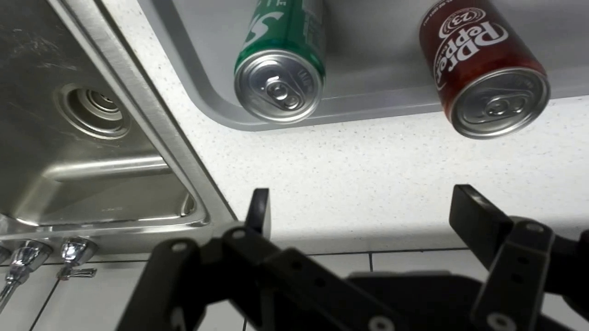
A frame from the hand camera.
Give a pixel on a dark red can, and its distance along the optical axis in millimeters. Don't guess: give "can't see it" if it isn't shown.
(479, 60), 196 millimeters
Find the distance between the green can @ (281, 74) and the camera. Report lengths in millimeters. Use a full sentence. Don't guess: give "can't see it" if it isn't shown.
The camera sees the green can @ (281, 74) at a depth of 193 millimeters.
Of the grey tray @ (367, 65) and point (555, 155), which lies nearer to the camera? Use a full sentence. Don't guess: give "can't see it" if it isn't shown.
When the grey tray @ (367, 65) and point (555, 155) are compared by distance to the camera, the closer is the grey tray @ (367, 65).
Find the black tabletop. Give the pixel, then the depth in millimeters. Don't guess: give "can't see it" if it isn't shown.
can't see it
